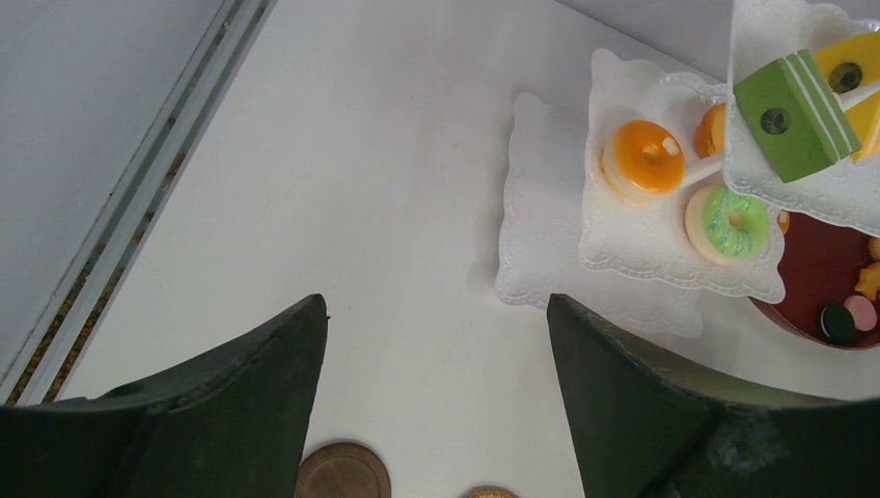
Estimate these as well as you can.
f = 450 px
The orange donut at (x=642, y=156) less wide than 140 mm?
yes
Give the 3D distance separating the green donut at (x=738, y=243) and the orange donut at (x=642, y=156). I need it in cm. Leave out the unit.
10.8
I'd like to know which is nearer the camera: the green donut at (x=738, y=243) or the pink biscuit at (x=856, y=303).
green donut
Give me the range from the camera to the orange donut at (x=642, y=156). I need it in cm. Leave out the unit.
35.3
